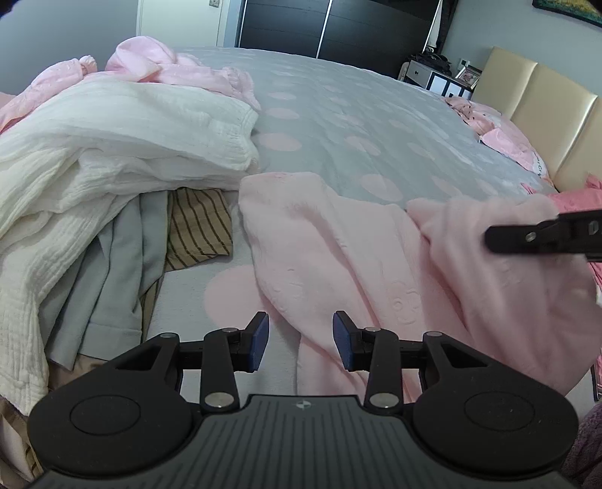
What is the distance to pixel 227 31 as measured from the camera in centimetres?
176.7

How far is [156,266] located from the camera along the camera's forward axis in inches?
9.20

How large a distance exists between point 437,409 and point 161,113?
294mm

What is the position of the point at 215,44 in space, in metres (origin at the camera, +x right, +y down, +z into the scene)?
(-0.756, -1.767, 1.844)

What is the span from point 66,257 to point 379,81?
1.423 meters

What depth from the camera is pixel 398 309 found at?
20.9cm

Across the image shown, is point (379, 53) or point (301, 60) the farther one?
point (379, 53)

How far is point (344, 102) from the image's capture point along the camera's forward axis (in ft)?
2.417

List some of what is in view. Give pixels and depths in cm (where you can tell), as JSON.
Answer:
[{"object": "beige padded headboard", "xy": [546, 109]}, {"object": "brown striped cloth", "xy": [199, 230], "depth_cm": 27.1}, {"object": "light grey garment", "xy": [113, 271], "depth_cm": 19.9}]

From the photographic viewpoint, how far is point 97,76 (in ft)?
0.701

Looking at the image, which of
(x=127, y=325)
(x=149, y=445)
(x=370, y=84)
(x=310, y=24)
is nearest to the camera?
(x=149, y=445)

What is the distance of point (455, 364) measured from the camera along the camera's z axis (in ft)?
0.260

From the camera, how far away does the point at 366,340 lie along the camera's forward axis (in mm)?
103

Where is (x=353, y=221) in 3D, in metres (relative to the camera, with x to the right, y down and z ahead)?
(0.049, -0.029, 0.268)

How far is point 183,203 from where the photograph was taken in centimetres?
27.6

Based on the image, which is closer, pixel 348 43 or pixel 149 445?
pixel 149 445

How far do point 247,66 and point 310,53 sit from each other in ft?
5.044

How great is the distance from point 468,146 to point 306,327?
2.962 ft
